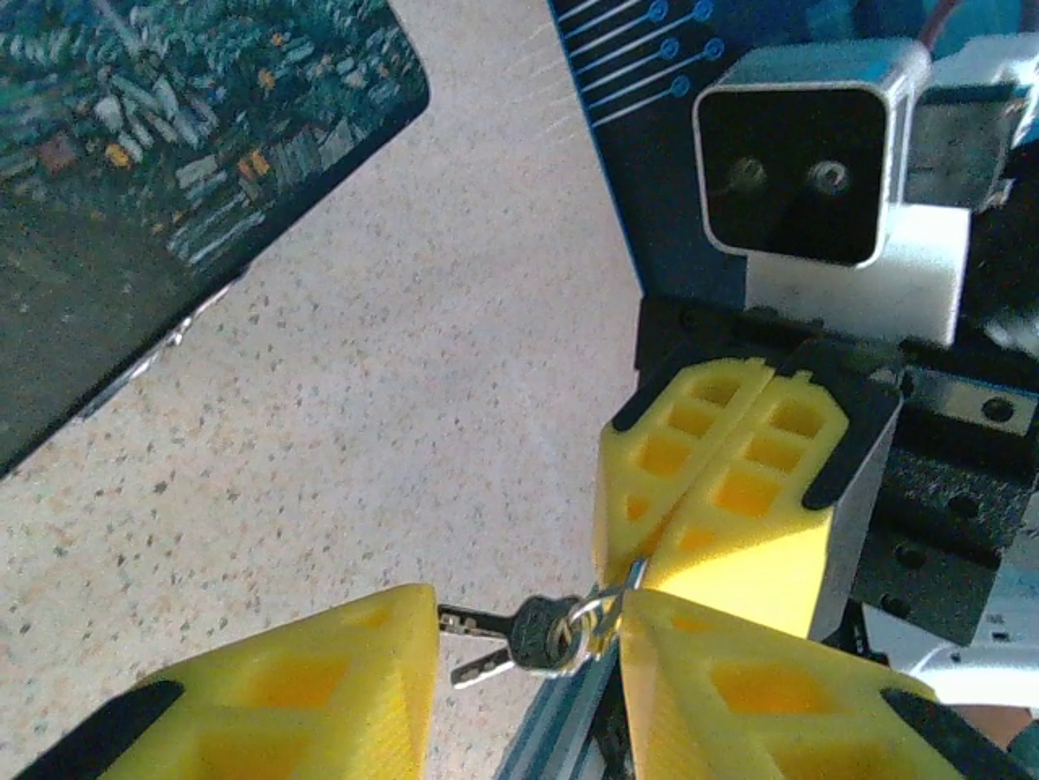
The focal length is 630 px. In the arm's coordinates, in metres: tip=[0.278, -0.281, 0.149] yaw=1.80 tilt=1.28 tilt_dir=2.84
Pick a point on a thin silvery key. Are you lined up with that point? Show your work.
Thin silvery key: pixel (528, 634)
Spot straight below the gripper: (58, 659)
Offset right in the image ≈ 0.021 m
Offset up in the image ≈ 0.001 m
Image right, in the arm's axes = (cos(yaw), sin(yaw)) = (cos(1.80), sin(1.80)) = (-0.227, 0.974)
Image up, in the arm's axes = (-sin(yaw), cos(yaw)) = (-0.974, -0.227)
Move = offset right × image right + offset up × image up = 0.021 × (-0.227, 0.974) + 0.001 × (-0.974, -0.227) = (-0.006, 0.020) m
Goal = tip + move = (0.278, -0.281) + (-0.006, 0.020) = (0.272, -0.261) m
Length of the move = √((-0.006)² + 0.020²) = 0.021 m
Lined up (within 0.02 m)? 0.021 ≥ 0.02, so no
